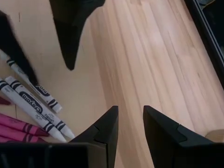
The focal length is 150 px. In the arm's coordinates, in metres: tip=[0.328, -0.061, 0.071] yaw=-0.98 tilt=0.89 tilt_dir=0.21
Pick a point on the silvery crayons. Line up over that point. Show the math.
Silvery crayons: at (31, 100)
Where the gripper would land: (97, 127)
Error right in the picture ≈ -0.074 m
Error up in the picture ≈ 0.021 m
Picture right, in the arm's axes = (cos(yaw), sin(yaw)) = (cos(-0.98), sin(-0.98)) = (0.557, -0.830)
Picture up, in the arm's axes = (-sin(yaw), cos(yaw)) = (0.830, 0.557)
Move = error right · picture right + error up · picture up = -0.074 · (0.557, -0.830) + 0.021 · (0.830, 0.557) = (-0.024, 0.073) m
New position = tip + move = (0.328, -0.061) + (-0.024, 0.073) = (0.304, 0.012) m
Length of the move = √((-0.024)² + 0.073²) = 0.077 m
Lined up to begin with (within 0.02 m)? 0.077 ≥ 0.02, so no
